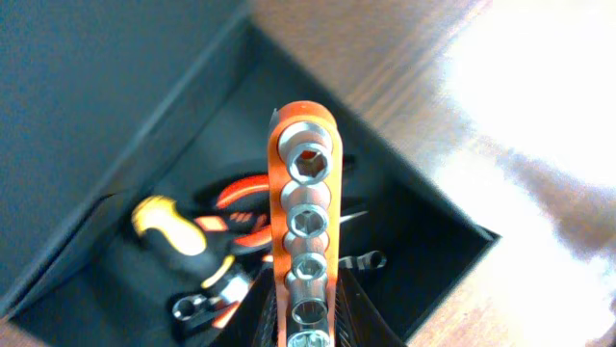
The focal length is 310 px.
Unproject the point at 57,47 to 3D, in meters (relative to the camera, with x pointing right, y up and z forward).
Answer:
(-0.135, 0.068, 0.165)

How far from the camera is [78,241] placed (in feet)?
0.54

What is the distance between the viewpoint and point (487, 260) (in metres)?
0.27

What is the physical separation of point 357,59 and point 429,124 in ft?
0.25

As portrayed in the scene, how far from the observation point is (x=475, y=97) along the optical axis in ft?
0.82

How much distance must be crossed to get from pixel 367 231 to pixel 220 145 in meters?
0.13

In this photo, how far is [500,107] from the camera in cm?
25.2

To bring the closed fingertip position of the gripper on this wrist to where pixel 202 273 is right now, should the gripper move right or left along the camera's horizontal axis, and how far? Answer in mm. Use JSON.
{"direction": "left", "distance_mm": 66}

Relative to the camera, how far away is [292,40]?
0.743 feet

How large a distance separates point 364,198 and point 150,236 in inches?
5.99

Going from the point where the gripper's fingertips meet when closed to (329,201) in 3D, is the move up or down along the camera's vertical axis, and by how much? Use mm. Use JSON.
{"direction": "up", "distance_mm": 27}

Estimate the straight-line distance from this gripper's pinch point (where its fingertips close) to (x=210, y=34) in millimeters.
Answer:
119

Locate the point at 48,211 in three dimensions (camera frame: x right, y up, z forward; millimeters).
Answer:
(-127, -18, 151)

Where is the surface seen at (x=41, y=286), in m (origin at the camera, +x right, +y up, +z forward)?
(-0.143, -0.060, 0.165)

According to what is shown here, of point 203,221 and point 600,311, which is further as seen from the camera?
point 600,311

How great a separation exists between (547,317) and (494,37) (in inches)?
10.06

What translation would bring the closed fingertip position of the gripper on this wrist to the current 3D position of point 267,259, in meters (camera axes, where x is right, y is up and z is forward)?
(-0.028, -0.026, 0.123)

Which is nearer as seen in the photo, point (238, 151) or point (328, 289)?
point (328, 289)

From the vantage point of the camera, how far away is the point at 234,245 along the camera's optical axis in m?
0.21

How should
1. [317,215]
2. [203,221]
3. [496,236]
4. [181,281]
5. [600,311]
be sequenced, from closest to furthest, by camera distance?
1. [317,215]
2. [496,236]
3. [203,221]
4. [181,281]
5. [600,311]

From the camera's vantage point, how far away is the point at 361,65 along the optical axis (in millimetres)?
235

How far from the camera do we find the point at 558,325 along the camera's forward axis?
0.29m

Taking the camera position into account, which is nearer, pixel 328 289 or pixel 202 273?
pixel 328 289

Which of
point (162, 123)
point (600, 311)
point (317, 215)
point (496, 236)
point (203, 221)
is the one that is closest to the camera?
point (317, 215)

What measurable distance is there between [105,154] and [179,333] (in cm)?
15.1

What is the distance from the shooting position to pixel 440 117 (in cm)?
24.7
